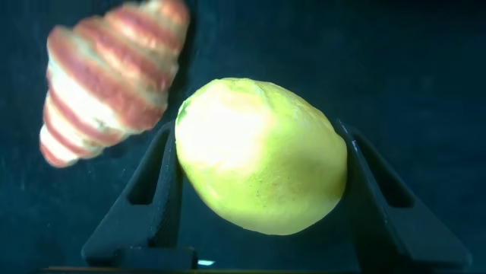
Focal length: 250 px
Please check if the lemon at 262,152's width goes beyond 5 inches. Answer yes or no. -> No
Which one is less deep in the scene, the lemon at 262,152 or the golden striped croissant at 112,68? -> The lemon
